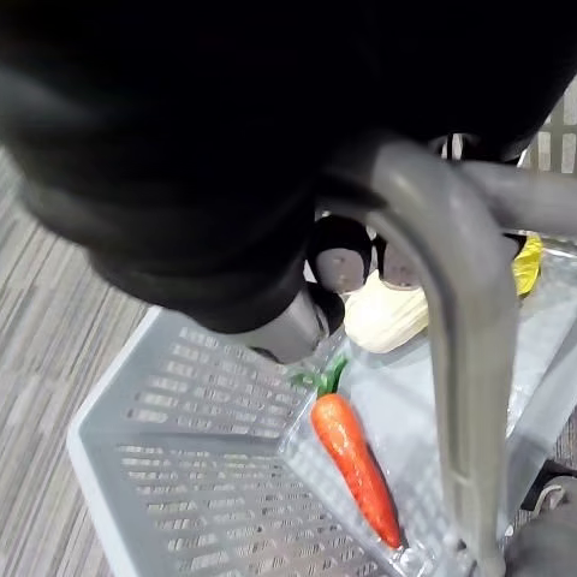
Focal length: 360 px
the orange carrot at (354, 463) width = 3.5 cm
